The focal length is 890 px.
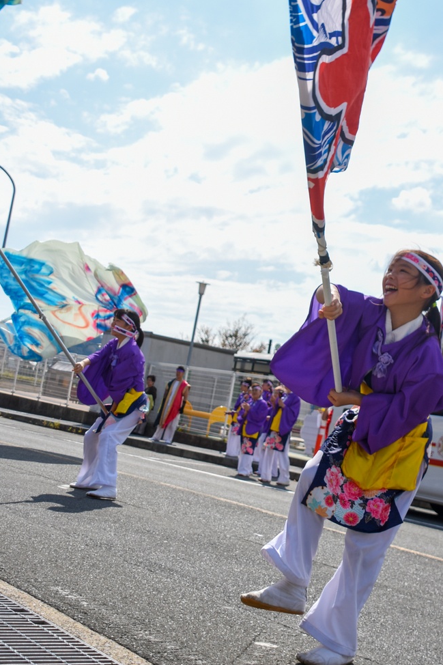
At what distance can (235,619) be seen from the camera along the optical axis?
4173 millimetres

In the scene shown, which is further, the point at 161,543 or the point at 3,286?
the point at 3,286

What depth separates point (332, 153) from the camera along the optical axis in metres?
3.60

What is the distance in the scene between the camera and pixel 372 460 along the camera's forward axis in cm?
356

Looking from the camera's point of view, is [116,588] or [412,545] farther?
[412,545]

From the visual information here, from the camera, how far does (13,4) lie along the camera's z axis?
24.1ft

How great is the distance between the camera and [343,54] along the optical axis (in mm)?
3575

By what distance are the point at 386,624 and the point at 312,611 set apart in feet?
3.38

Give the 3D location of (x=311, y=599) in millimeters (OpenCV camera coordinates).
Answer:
(506, 1502, 4991)

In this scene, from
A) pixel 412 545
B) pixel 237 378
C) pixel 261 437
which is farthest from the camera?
pixel 237 378

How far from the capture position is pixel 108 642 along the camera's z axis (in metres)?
3.56

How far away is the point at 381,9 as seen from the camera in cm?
405

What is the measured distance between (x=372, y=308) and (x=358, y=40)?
111cm

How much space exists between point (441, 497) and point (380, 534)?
9228mm

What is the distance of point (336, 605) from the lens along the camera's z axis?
11.9 feet

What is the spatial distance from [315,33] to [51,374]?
26286mm

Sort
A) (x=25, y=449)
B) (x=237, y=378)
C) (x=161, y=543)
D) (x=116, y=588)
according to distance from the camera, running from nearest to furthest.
1. (x=116, y=588)
2. (x=161, y=543)
3. (x=25, y=449)
4. (x=237, y=378)

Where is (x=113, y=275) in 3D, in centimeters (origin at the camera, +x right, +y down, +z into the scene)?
(-185, -98, 1536)

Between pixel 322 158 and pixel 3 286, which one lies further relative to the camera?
pixel 3 286

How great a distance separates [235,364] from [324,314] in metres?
29.8

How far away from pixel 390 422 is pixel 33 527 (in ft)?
10.5

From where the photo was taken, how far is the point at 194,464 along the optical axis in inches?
698

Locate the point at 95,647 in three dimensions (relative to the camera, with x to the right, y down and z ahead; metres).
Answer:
(-0.49, 1.22, 3.45)
